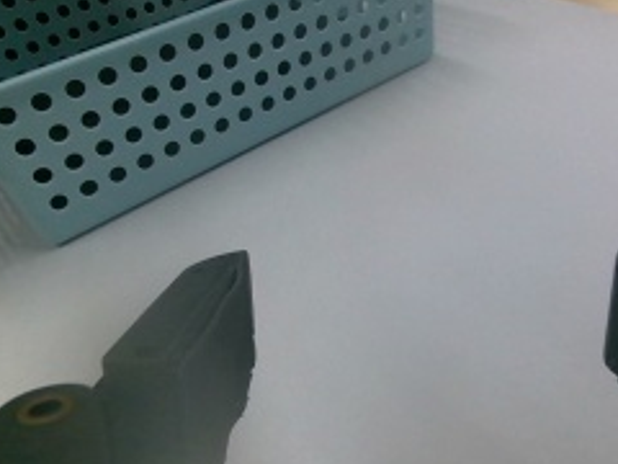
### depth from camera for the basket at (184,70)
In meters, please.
roughly 0.284 m

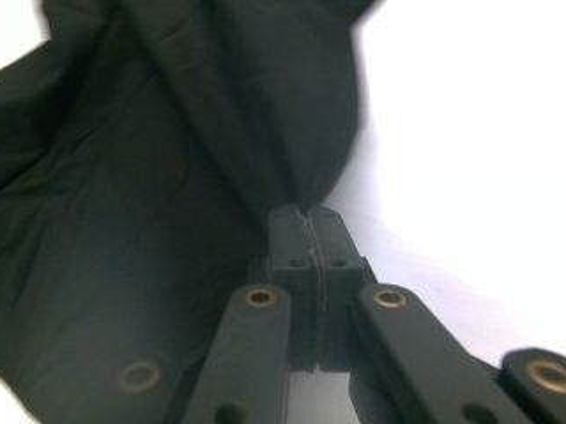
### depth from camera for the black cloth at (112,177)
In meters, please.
roughly 0.165 m

